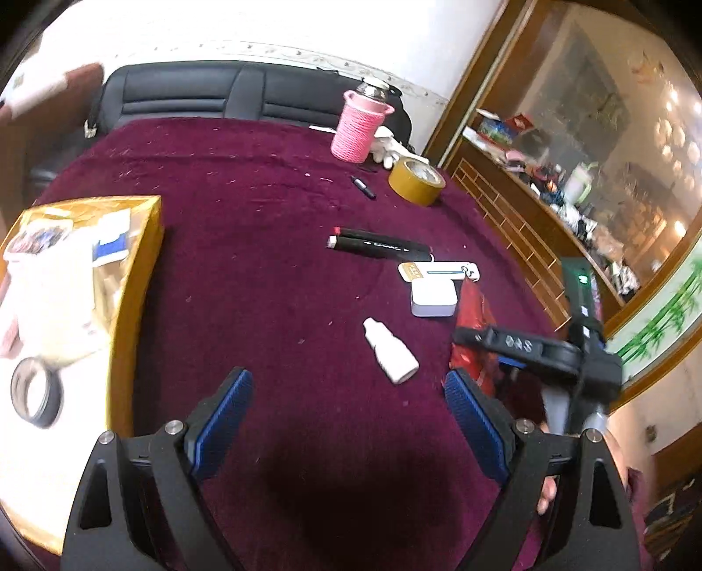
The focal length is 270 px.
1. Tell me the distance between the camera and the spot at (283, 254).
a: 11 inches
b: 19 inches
a
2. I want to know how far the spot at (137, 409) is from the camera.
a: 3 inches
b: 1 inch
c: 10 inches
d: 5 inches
d
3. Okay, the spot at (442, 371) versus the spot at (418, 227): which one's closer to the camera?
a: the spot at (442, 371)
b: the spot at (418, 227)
a
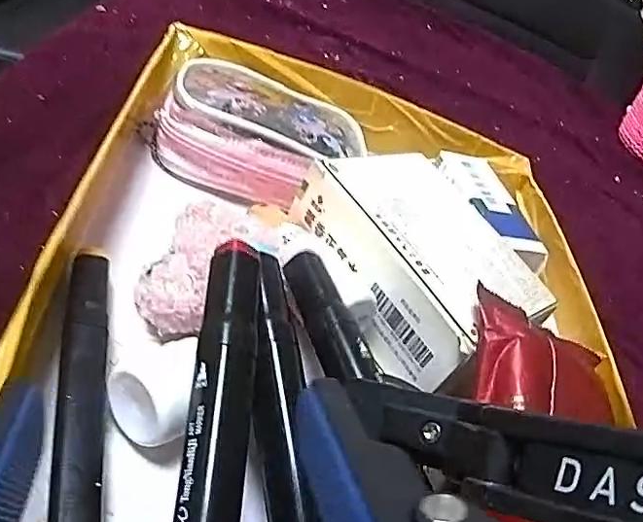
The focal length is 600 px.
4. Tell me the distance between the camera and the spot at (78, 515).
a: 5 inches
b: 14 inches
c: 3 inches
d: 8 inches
a
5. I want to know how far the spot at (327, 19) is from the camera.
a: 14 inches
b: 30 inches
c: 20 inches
c
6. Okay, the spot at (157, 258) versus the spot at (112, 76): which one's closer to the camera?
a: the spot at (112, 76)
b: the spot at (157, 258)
b
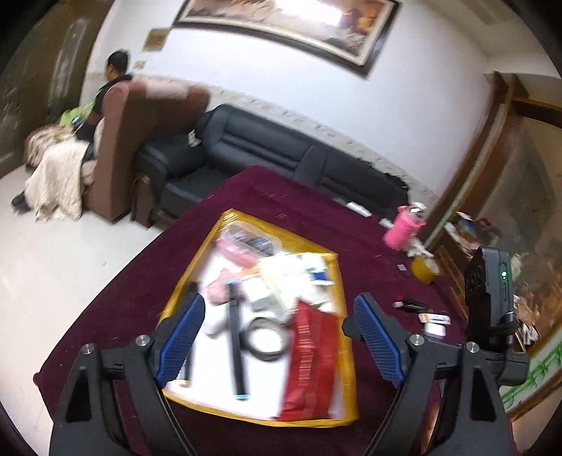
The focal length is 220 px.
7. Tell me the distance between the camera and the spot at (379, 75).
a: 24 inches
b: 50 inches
b
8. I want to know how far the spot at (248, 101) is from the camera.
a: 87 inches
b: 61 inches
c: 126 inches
b
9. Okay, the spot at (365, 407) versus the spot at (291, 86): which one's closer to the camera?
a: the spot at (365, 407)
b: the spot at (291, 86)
a
